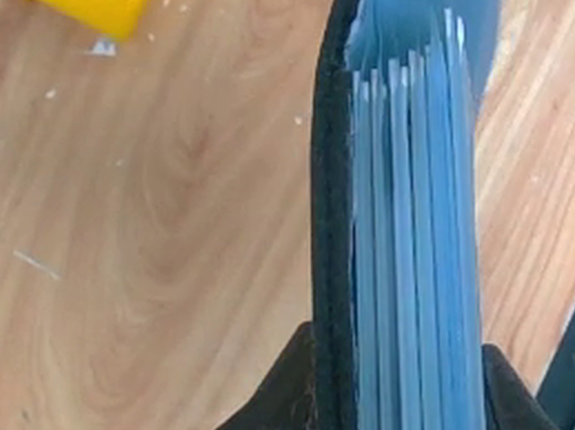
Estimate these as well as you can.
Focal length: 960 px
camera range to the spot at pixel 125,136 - 0.41 m
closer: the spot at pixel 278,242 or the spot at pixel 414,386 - the spot at pixel 414,386
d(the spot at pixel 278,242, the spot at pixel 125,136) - 0.08 m
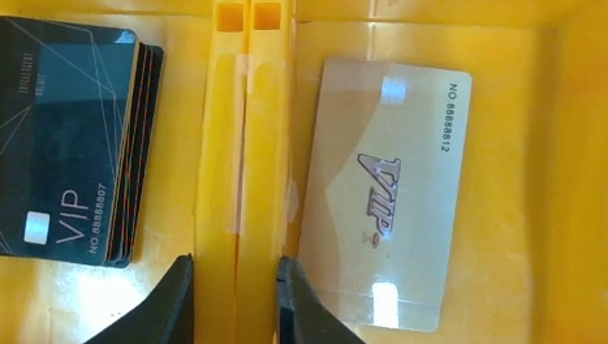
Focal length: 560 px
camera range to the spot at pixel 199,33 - 0.21 m
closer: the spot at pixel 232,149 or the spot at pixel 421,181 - the spot at pixel 232,149
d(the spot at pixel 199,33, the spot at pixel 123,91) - 0.04 m
